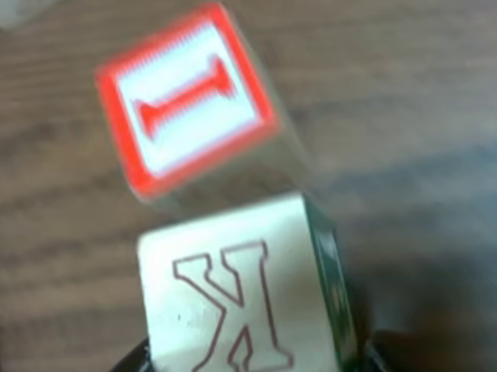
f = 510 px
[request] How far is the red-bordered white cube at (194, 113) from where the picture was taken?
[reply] 9.2 centimetres
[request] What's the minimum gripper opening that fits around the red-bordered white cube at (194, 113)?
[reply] 3.0 centimetres
